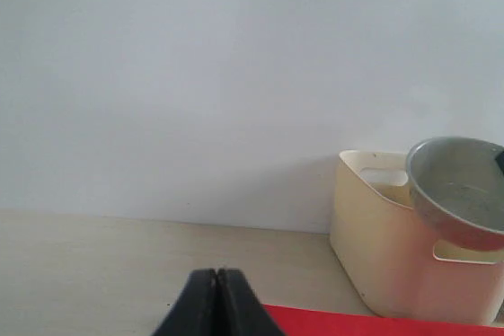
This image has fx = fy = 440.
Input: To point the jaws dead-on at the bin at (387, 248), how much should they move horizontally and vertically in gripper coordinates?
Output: right by 19.2 cm, down by 17.2 cm
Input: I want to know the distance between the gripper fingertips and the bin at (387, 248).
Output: 42.8 cm
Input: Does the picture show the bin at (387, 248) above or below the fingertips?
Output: above
